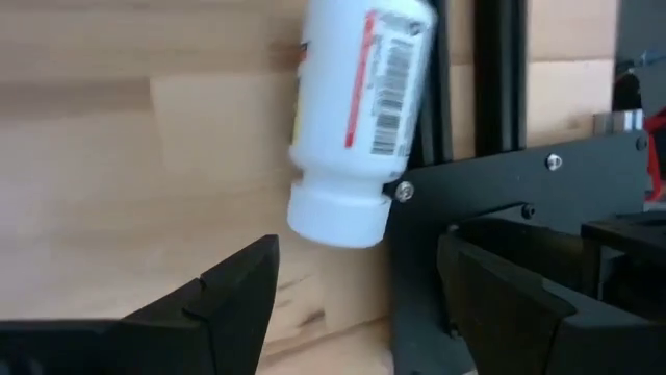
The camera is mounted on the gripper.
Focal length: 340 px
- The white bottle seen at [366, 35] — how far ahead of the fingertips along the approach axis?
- 1.1 inches
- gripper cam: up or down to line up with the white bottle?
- Up
